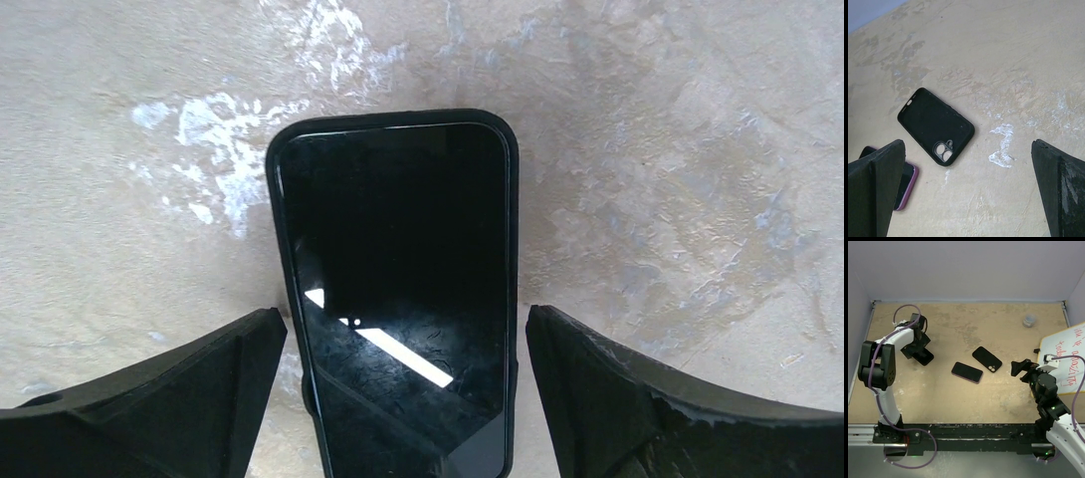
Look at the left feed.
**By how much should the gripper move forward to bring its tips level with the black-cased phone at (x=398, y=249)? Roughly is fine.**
Looks like 0.01 m.

